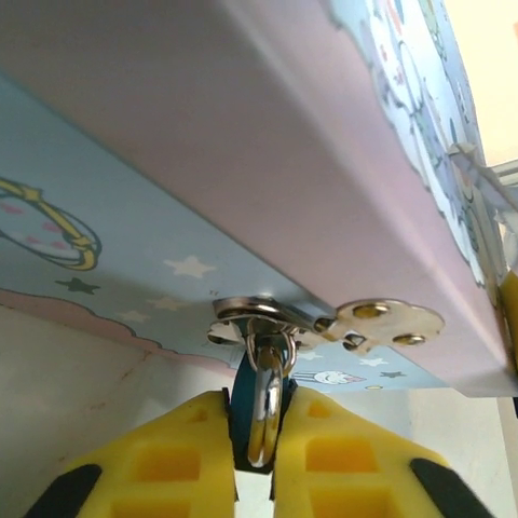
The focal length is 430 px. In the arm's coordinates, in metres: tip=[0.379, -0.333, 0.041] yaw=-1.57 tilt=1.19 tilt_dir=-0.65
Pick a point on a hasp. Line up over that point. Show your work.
Hasp: at (394, 318)
Where the gripper would land: (167, 418)
Offset right in the image ≈ -0.015 m, ignoring height (the point only appears right of the landing spot because of the viewpoint)
Offset up in the image ≈ 0.014 m
Image right, in the arm's axes = (cos(yaw), sin(yaw)) = (cos(-1.57), sin(-1.57)) = (0.001, -1.000)
Image up, in the arm's axes = (-sin(yaw), cos(yaw)) = (1.000, 0.001)
Move = offset right × image right + offset up × image up = -0.015 × (0.001, -1.000) + 0.014 × (1.000, 0.001) = (0.014, 0.015) m
Target = tip + move = (0.379, -0.333) + (0.014, 0.015) = (0.393, -0.318) m
Distance to move = √(0.014² + 0.015²) = 0.021 m
Lined up before moving (within 0.02 m)? 0.021 ≥ 0.02, so no
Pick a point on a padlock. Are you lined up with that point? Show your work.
Padlock: at (267, 412)
Where the gripper would land: (167, 418)
Offset right in the image ≈ -0.018 m, ignoring height (the point only appears right of the landing spot because of the viewpoint)
Offset up in the image ≈ 0.000 m
Image right, in the arm's axes = (cos(yaw), sin(yaw)) = (cos(-1.57), sin(-1.57)) = (0.001, -1.000)
Image up, in the arm's axes = (-sin(yaw), cos(yaw)) = (1.000, 0.001)
Move = offset right × image right + offset up × image up = -0.018 × (0.001, -1.000) + 0.000 × (1.000, 0.001) = (0.000, 0.018) m
Target = tip + move = (0.379, -0.333) + (0.000, 0.018) = (0.379, -0.315) m
Distance to move = √(0.000² + 0.018²) = 0.018 m
Lined up (within 0.02 m)? 0.018 < 0.02, so yes
